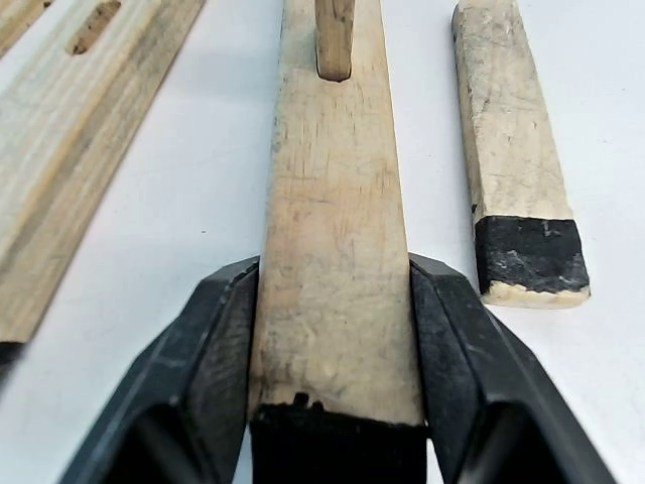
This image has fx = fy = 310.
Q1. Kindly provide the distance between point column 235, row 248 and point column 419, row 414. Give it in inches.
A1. That's roughly 3.0 inches.

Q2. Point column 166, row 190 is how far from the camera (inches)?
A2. The depth is 4.6 inches.

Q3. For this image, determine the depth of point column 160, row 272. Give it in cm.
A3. Maybe 10.6 centimeters.

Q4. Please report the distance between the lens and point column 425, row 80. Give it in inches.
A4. It's about 5.3 inches away.

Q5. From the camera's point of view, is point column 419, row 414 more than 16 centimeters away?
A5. No

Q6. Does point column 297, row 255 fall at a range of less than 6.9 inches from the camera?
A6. Yes

